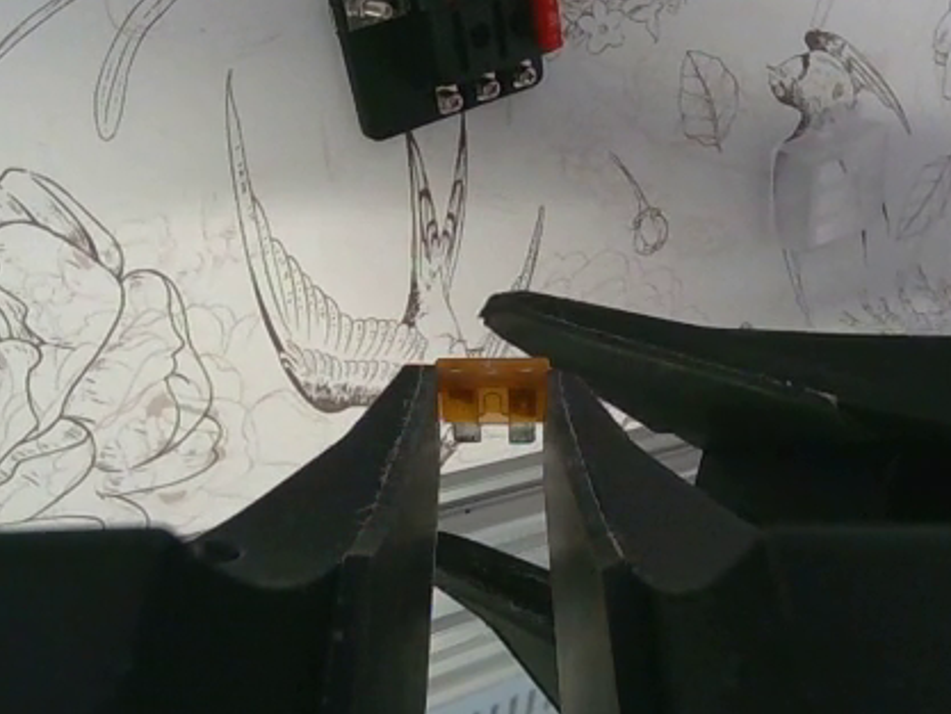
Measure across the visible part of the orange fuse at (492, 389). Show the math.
Physical size ≈ 1.1 cm
Edge pixels: (492, 359), (492, 423)
Apparent size = 423 − 359 = 64 px
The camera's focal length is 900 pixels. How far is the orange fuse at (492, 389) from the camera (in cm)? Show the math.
Depth = focal length × physical size ÷ apparent size = 900 × 1.1 ÷ 64 = 15.5 cm
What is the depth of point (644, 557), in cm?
7.3
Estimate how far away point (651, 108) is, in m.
0.360
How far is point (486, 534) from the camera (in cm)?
39.0
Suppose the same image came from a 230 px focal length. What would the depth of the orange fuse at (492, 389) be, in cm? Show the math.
Depth = focal length × physical size ÷ apparent size = 230 × 1.1 ÷ 64 = 4.0 cm
